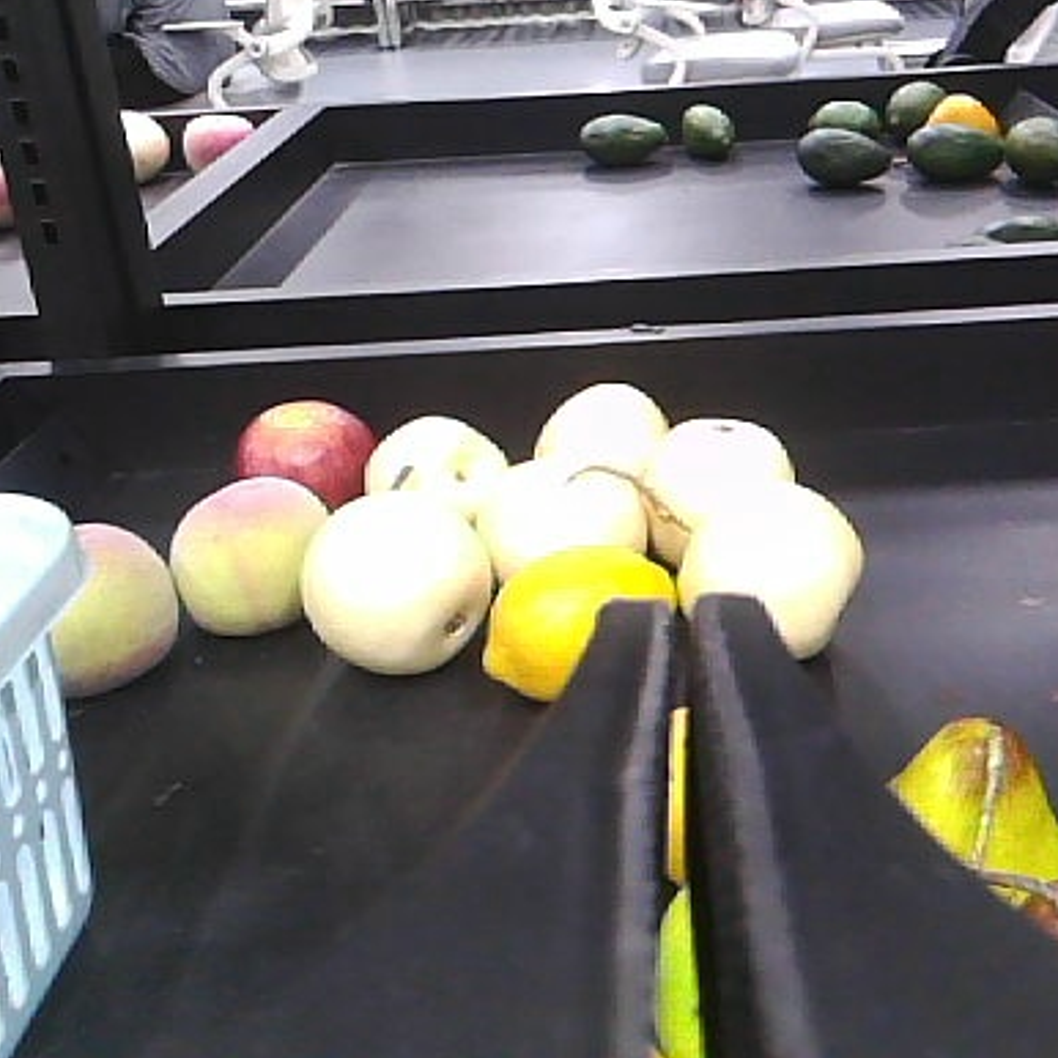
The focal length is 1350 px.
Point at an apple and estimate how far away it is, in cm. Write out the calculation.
Position in the image: (234, 555)
Edge pixels: (220, 635), (262, 479)
Apparent size = √((262 − 220)² + (635 − 479)²) = 162 px
Actual size ≈ 7.8 cm
Depth = focal length × actual size ÷ apparent size = 1350 × 7.8 ÷ 162 = 65.0 cm
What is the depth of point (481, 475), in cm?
70.9
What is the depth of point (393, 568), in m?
0.605
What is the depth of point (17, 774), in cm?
42.7
